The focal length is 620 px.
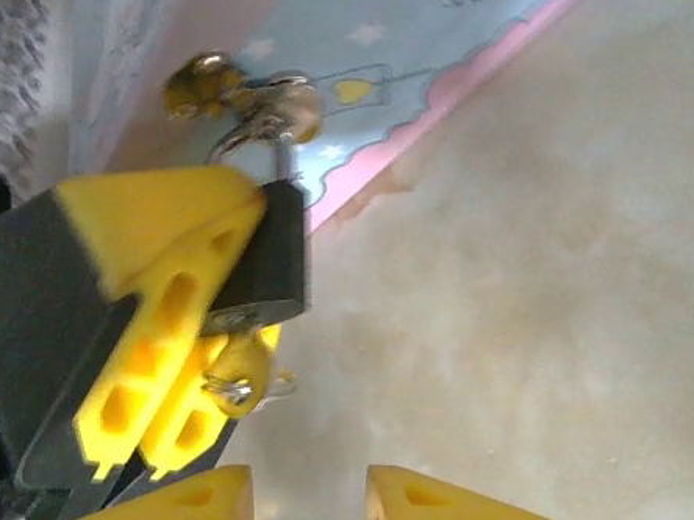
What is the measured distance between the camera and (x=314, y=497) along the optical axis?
0.632 feet

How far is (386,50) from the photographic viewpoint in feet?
0.462

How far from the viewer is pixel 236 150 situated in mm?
156

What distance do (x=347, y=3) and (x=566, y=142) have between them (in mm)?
54

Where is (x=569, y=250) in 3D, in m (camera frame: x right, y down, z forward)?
(0.045, -0.002, 0.128)

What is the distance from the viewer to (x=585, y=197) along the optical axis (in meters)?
0.126

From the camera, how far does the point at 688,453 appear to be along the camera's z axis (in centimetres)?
10.5

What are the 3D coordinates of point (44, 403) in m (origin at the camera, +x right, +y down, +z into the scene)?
(-0.052, 0.025, 0.102)

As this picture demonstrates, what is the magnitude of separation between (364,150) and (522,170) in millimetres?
49

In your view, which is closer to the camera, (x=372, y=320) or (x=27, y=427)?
(x=27, y=427)

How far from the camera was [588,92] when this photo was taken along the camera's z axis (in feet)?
0.420

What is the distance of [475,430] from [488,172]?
0.060 meters

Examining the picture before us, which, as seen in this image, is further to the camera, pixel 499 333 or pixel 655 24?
pixel 499 333

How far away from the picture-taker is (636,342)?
11.4 cm

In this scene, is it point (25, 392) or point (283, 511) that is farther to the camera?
point (283, 511)

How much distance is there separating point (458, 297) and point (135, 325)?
0.256 feet

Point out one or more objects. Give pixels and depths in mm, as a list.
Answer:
- key [232, 386]: 131 mm
- padlock [271, 256]: 127 mm

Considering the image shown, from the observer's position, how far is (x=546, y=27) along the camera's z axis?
139 millimetres
